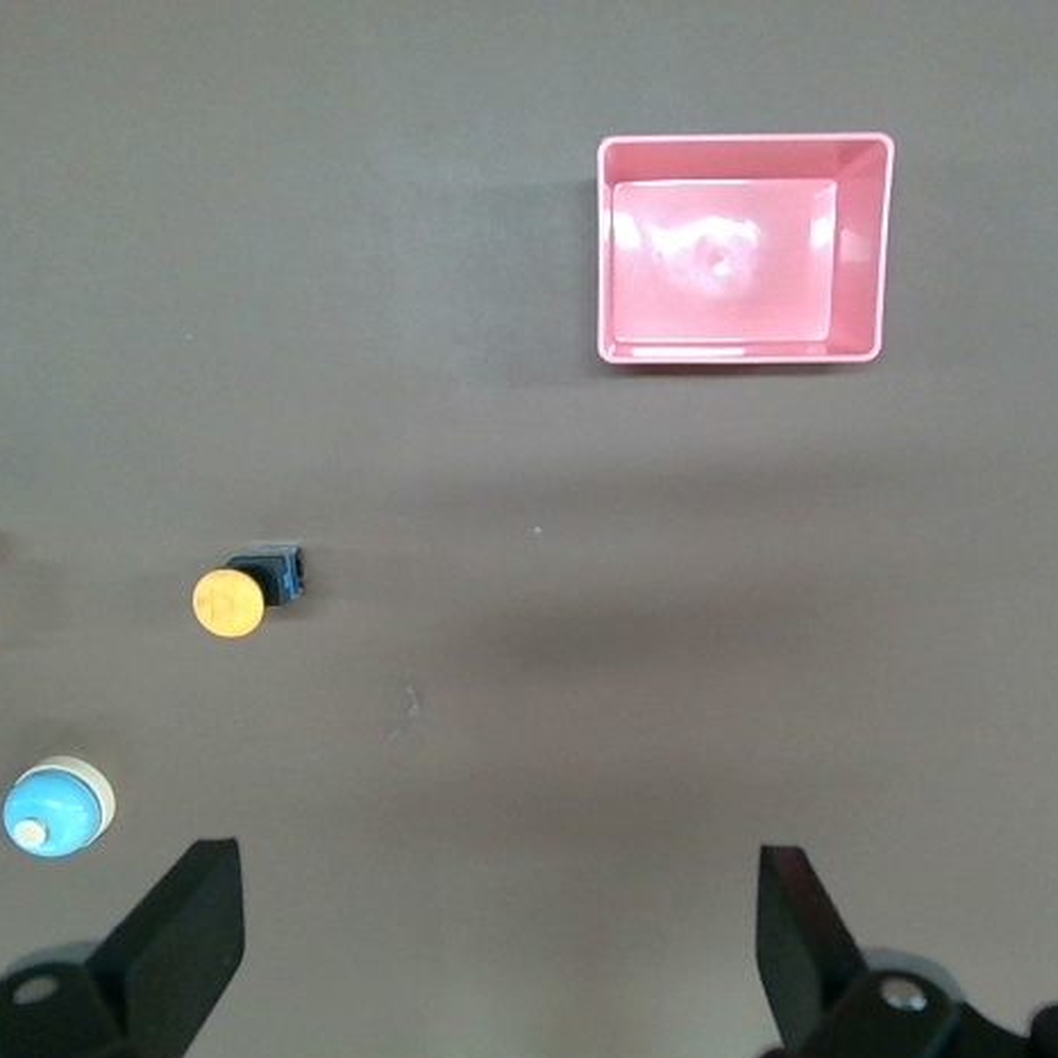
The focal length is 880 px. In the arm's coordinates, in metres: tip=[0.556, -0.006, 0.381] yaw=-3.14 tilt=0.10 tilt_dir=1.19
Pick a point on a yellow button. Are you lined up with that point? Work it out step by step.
Yellow button: pixel (225, 595)
Spot straight below the gripper: (564, 517)
Error right in the picture ≈ -0.183 m
Error up in the picture ≈ -0.030 m
Picture right, in the arm's axes = (cos(yaw), sin(yaw)) = (cos(-3.14), sin(-3.14)) = (-1.000, -0.002)
Picture up, in the arm's axes = (-sin(yaw), cos(yaw)) = (0.002, -1.000)
Move = error right * picture right + error up * picture up = -0.183 * (-1.000, -0.002) + (-0.030) * (0.002, -1.000) = (0.183, 0.030) m
New position = tip + move = (0.556, -0.006) + (0.183, 0.030) = (0.739, 0.024) m
Length of the move = sqrt(0.183^2 + 0.030^2) = 0.185 m
Lined up (within 0.02 m)? 0.185 >= 0.02, so no
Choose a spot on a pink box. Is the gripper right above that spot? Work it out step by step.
Pink box: pixel (745, 244)
Spot straight below the gripper: (564, 517)
Error right in the picture ≈ 0.104 m
Error up in the picture ≈ 0.160 m
Picture right, in the arm's axes = (cos(yaw), sin(yaw)) = (cos(-3.14), sin(-3.14)) = (-1.000, -0.002)
Picture up, in the arm's axes = (-sin(yaw), cos(yaw)) = (0.002, -1.000)
Move = error right * picture right + error up * picture up = 0.104 * (-1.000, -0.002) + 0.160 * (0.002, -1.000) = (-0.104, -0.160) m
New position = tip + move = (0.556, -0.006) + (-0.104, -0.160) = (0.452, -0.166) m
Length of the move = sqrt((-0.104)^2 + (-0.160)^2) = 0.191 m
Lined up (within 0.02 m)? 0.191 >= 0.02, so no
